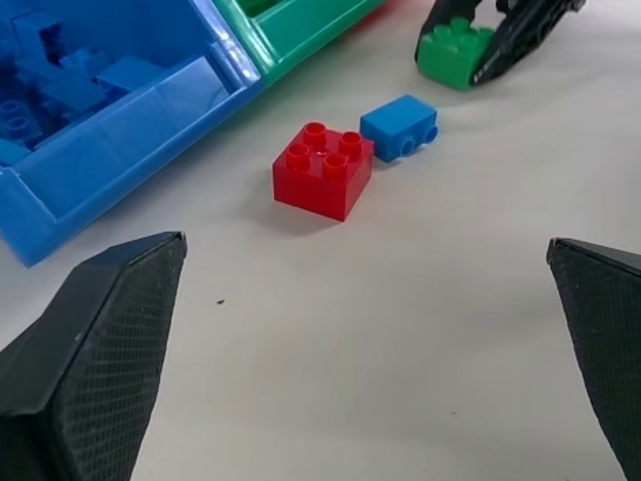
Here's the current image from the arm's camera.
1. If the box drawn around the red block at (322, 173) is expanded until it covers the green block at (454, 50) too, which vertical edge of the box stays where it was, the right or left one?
Left.
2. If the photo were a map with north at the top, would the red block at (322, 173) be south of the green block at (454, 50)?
Yes.
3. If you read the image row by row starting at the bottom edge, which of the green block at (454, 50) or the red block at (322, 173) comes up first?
The red block.
